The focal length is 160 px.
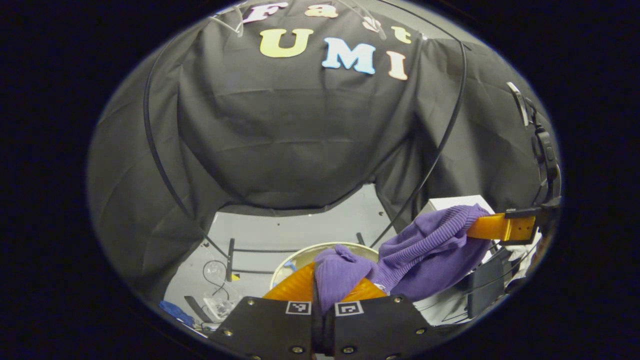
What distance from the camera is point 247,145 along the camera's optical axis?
31.45 inches

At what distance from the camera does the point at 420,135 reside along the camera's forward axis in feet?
3.128

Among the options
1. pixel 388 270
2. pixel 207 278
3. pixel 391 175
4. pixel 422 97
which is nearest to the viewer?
pixel 388 270

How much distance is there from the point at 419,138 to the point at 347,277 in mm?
1214

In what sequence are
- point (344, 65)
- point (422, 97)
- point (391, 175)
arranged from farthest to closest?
point (391, 175), point (422, 97), point (344, 65)

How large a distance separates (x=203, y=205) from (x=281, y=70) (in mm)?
1016

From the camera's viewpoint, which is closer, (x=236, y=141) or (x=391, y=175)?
(x=236, y=141)

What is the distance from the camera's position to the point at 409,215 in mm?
1072

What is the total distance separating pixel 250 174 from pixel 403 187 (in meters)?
1.118

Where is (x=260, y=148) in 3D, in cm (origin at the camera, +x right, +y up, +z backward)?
(-34.0, 21.9, -82.7)

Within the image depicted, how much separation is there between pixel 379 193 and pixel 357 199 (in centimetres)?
23.2

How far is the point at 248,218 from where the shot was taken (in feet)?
3.084

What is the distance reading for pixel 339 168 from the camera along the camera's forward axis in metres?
1.038

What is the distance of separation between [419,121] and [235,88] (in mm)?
1176

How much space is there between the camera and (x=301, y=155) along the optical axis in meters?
0.918

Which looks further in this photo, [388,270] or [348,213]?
[348,213]

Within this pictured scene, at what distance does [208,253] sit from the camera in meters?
0.677

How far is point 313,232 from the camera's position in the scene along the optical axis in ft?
3.067

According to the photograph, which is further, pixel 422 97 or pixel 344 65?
pixel 422 97

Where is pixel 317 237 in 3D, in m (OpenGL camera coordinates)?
(-0.020, -0.370, -0.906)

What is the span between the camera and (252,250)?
757 mm

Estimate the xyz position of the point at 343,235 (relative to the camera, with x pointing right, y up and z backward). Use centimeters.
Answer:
(13.8, -37.5, -93.9)

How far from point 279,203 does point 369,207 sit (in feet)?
2.181
